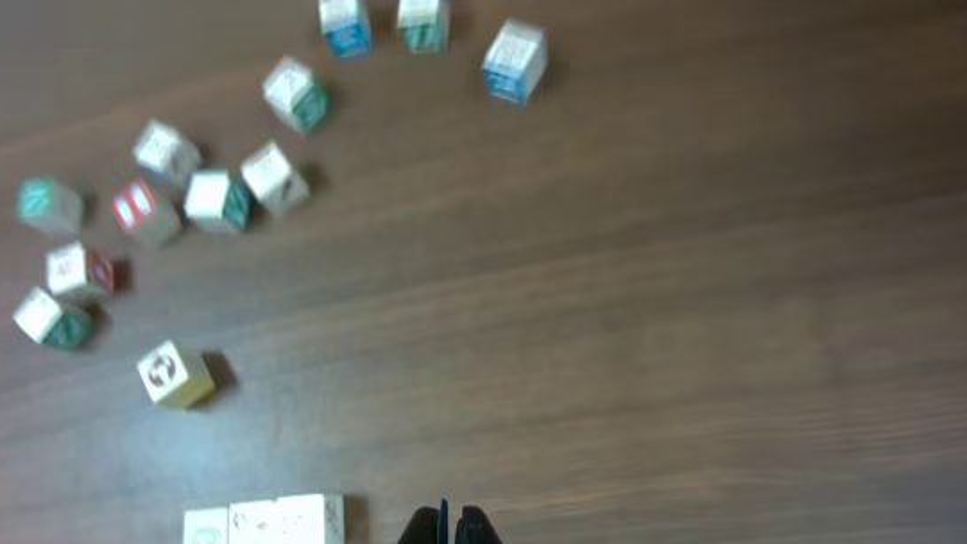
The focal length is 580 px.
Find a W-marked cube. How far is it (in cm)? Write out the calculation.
Location: (54, 323)
Edge pixels: (41, 345), (62, 305)
Apparent size = √((62 - 41)² + (345 - 305)²) = 45 px
Physical size ≈ 3.2 cm
Distance from the camera = focal length × physical size / apparent size = 580 × 3.2 / 45 = 41.2 cm
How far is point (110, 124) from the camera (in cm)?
49.7
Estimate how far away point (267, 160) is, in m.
0.404
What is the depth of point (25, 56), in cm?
55.1
